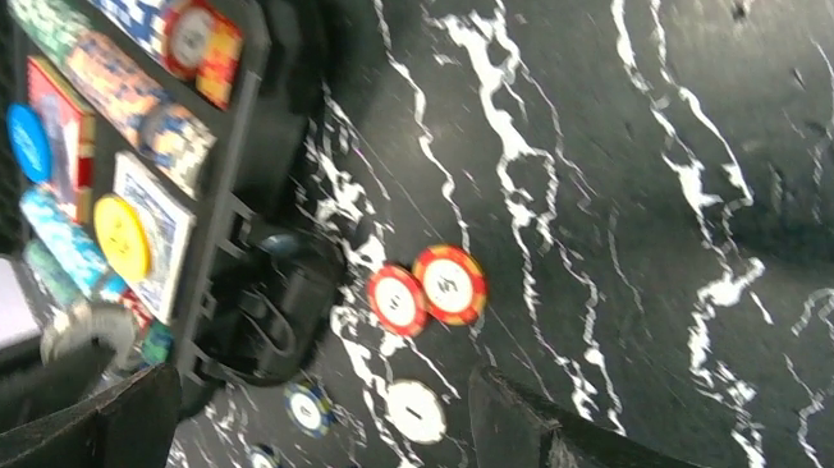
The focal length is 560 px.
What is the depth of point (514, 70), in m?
0.22
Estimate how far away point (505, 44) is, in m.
0.22
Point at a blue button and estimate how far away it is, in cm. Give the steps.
Location: (27, 132)
Opposite edges: (20, 105), (40, 183)
Span in the image = √((40 - 20)² + (183 - 105)²) = 81 px
Real span ≈ 4.9 cm
Depth = focal length × real span / span in the image = 560 × 4.9 / 81 = 33.9 cm
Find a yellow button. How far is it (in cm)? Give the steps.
Location: (117, 224)
Opposite edges: (106, 195), (137, 282)
Span in the image = √((137 - 106)² + (282 - 195)²) = 92 px
Real span ≈ 5.3 cm
Depth = focal length × real span / span in the image = 560 × 5.3 / 92 = 32.3 cm
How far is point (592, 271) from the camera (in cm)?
22.5
